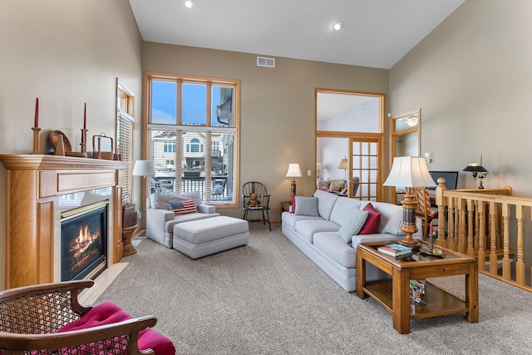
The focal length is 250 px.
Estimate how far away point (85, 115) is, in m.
2.691
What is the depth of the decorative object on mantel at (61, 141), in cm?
226.4
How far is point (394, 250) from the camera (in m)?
2.160
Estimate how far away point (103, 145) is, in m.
3.018
